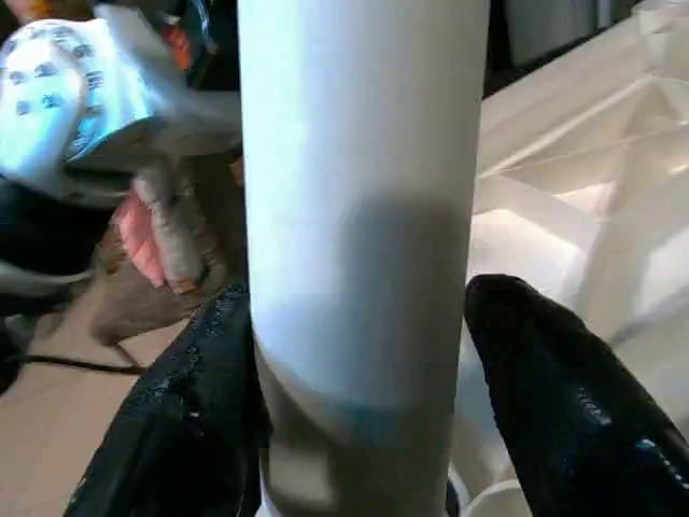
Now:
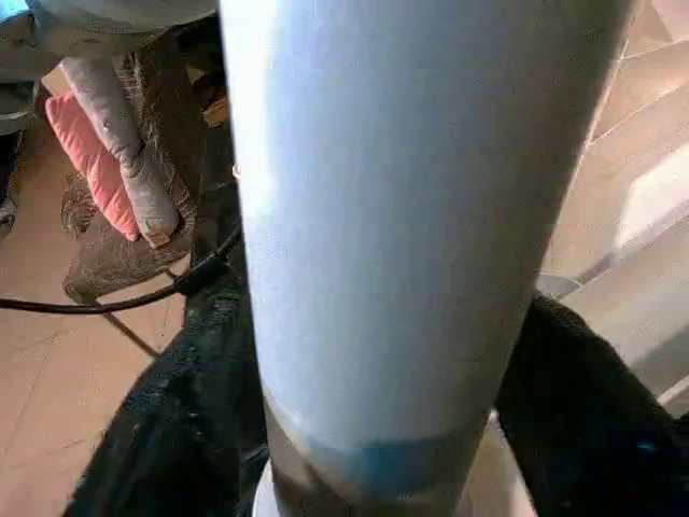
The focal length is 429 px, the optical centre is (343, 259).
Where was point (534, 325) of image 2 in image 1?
on the gripper
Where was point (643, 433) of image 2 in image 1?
on the gripper
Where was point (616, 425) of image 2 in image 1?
on the gripper
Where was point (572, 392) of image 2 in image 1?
on the gripper
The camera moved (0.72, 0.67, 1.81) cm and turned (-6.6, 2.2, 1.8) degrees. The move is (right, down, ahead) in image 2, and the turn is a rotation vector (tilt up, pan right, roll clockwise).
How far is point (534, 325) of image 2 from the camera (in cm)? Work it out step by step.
Match in image 1: it moves with the camera, so can't triangulate
Depth by eye ≈ 7.6 cm
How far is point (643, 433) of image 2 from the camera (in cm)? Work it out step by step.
Match in image 1: it moves with the camera, so can't triangulate
Depth by eye ≈ 5.9 cm
